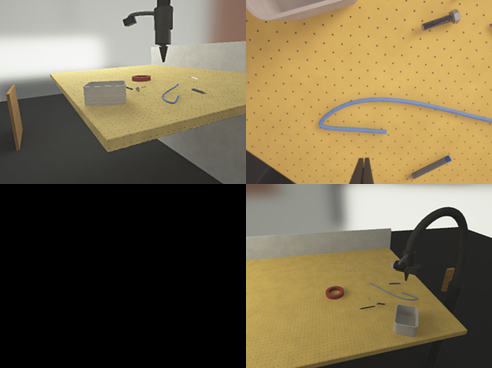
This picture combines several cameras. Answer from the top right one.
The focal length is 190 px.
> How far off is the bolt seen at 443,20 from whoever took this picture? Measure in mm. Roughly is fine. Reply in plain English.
The camera sees the bolt seen at 443,20 at a depth of 229 millimetres.
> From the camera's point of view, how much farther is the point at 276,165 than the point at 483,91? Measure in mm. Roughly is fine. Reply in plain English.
The offset in depth of the point at 276,165 relative to the point at 483,91 is 61 millimetres.
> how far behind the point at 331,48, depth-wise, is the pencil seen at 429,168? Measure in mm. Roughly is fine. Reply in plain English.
The range offset of the pencil seen at 429,168 beyond the point at 331,48 is 59 millimetres.
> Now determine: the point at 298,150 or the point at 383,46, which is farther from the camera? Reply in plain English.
Between the point at 298,150 and the point at 383,46, the object deeper in the scene is the point at 298,150.
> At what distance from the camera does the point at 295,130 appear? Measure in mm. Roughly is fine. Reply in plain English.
The distance from the camera to the point at 295,130 is 309 millimetres.
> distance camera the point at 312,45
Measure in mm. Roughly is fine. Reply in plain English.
The photo places the point at 312,45 at a depth of 259 millimetres.
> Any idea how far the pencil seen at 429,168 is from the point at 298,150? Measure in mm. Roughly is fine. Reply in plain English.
Straight-line distance, the pencil seen at 429,168 to the point at 298,150: 224 millimetres.
